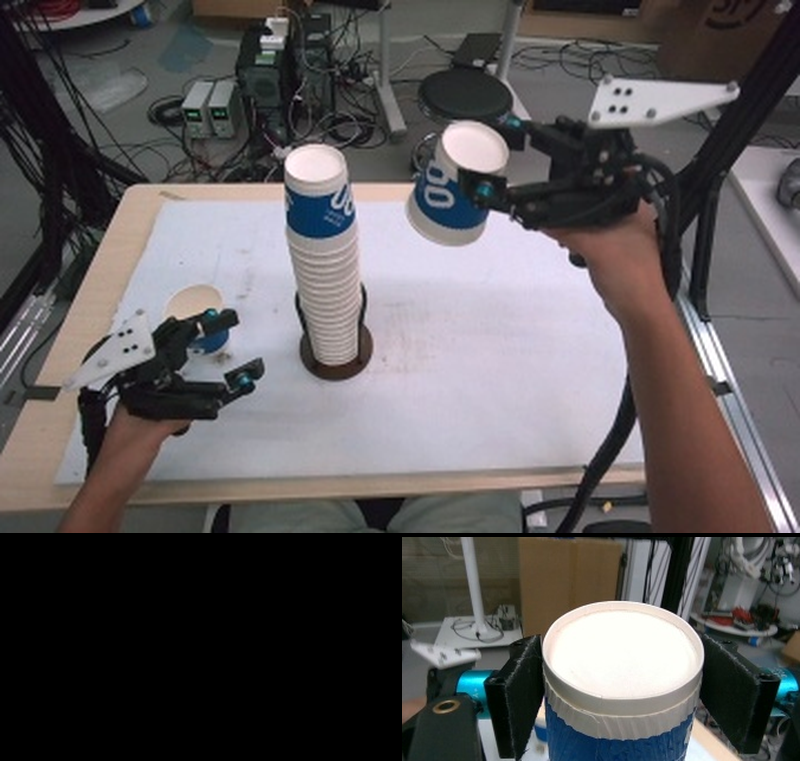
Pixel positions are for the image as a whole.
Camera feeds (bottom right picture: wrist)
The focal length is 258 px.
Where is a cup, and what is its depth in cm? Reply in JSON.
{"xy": [621, 721], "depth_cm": 7.9}
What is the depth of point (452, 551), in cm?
220.0
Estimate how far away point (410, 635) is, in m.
2.241
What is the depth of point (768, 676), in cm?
7.2
